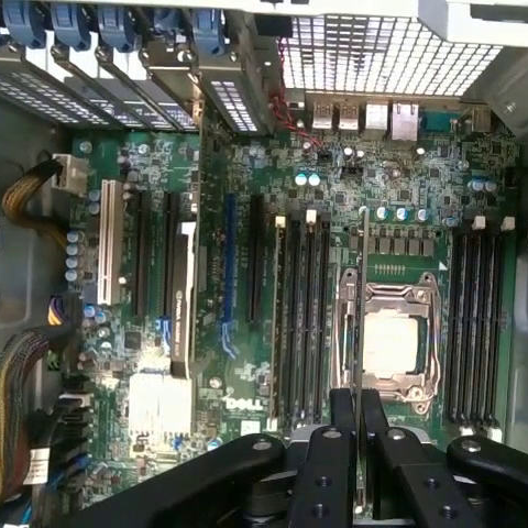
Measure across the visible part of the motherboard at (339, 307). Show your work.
Actual span ~ 30.4 cm
Edges: (84, 313), (511, 303)
Span in pixels = sqrt((511 - 84)**2 + (313 - 303)**2) = 427 px
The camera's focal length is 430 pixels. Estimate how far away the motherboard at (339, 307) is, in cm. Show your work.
Depth = focal length * actual span / span in pixels = 430 * 30.4 / 427 = 30.6 cm
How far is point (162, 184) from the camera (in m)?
0.309
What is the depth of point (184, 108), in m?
0.253
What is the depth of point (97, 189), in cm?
30.3
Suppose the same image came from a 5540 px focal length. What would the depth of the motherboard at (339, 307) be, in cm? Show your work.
Depth = focal length * actual span / span in pixels = 5540 * 30.4 / 427 = 394.4 cm
